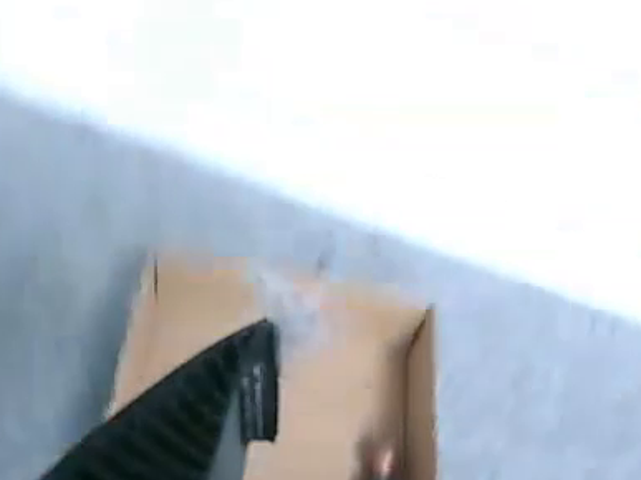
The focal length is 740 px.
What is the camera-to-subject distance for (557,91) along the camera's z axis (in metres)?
0.40

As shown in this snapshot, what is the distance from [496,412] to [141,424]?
35.5 cm

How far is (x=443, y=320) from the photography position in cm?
45.3

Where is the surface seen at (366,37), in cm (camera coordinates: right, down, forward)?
(2.6, -11.4, 41.5)

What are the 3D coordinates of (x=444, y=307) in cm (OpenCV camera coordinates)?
(7.6, 4.1, 45.9)

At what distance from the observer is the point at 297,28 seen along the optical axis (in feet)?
1.40

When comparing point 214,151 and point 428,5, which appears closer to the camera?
point 428,5

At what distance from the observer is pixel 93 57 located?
0.50m

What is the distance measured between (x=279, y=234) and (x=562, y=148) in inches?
7.03

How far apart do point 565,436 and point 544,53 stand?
0.21m

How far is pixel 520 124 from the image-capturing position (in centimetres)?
42.7

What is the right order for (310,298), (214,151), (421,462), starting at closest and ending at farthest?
(421,462)
(310,298)
(214,151)

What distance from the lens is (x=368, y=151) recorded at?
483mm

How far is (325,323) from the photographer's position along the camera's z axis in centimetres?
43.6

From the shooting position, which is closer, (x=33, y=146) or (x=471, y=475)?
(x=471, y=475)

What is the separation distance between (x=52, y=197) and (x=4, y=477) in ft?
0.55

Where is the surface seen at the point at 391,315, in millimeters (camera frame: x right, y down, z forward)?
(42, 44, 436)

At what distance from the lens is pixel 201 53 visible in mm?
465

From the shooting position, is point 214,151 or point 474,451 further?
point 214,151

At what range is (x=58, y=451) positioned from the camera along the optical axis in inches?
14.78

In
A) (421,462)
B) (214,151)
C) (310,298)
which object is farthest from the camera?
(214,151)

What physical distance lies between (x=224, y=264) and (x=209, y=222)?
0.04 metres

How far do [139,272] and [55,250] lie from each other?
5.0cm
